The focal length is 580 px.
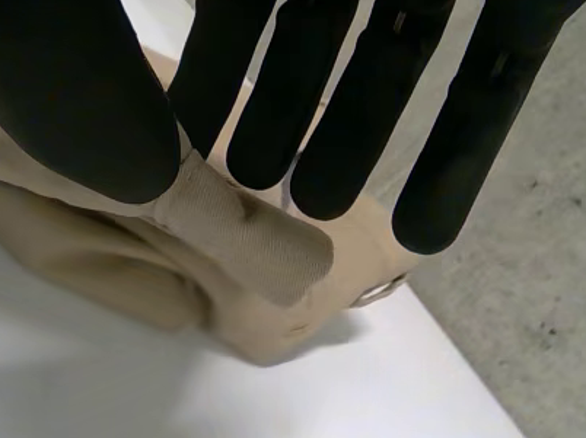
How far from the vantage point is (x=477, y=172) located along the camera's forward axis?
0.416 feet

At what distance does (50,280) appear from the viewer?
0.202 meters

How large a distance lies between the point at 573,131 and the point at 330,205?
1.555ft

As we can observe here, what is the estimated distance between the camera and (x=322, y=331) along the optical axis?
34.7 centimetres

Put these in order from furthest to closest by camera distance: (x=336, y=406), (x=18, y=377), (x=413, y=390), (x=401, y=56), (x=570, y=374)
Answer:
1. (x=570, y=374)
2. (x=413, y=390)
3. (x=336, y=406)
4. (x=18, y=377)
5. (x=401, y=56)

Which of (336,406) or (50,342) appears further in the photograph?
(336,406)

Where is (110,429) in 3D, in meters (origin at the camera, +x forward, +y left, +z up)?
(0.177, 0.058, -0.067)

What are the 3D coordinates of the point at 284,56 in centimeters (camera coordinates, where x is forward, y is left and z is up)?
(13.5, 0.2, 3.8)

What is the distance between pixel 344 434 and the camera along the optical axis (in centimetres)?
28.1

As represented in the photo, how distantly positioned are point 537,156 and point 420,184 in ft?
1.537

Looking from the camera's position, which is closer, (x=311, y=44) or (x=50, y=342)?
(x=311, y=44)

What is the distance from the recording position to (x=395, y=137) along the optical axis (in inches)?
24.54

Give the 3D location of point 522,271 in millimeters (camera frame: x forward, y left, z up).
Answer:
(544, -211, -49)

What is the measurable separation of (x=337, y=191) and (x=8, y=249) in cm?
12.8

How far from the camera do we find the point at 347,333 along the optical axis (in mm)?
373

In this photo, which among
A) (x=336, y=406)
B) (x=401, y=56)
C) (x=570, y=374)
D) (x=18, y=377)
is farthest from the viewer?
(x=570, y=374)

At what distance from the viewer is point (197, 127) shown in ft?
0.462

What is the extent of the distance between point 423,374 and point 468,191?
33.3 cm

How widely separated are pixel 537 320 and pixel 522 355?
3.4 centimetres

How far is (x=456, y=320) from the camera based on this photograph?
1.860 ft

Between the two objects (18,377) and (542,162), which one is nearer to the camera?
(18,377)

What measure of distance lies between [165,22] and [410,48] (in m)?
0.538

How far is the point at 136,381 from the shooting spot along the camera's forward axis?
7.90 inches
